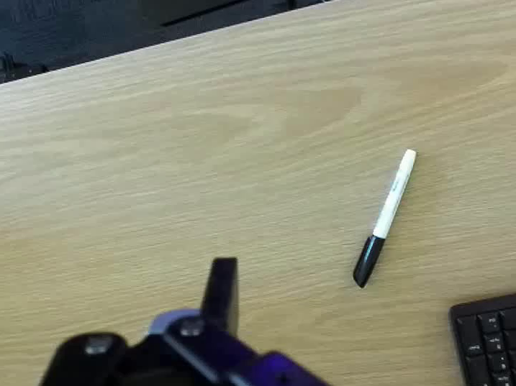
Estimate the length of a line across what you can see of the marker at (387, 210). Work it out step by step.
Real size ≈ 13.9 cm
Edges: (357, 283), (413, 150)
Size in the image = √((413 − 357)² + (283 − 150)²) = 144 px
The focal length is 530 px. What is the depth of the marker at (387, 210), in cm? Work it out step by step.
Depth = focal length × real size ÷ size in the image = 530 × 13.9 ÷ 144 = 51.2 cm
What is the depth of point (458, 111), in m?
0.49
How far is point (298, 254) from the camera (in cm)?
53.2
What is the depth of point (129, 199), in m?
0.55
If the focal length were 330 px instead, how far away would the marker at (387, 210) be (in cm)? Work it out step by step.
Depth = focal length × real size ÷ size in the image = 330 × 13.9 ÷ 144 = 31.9 cm
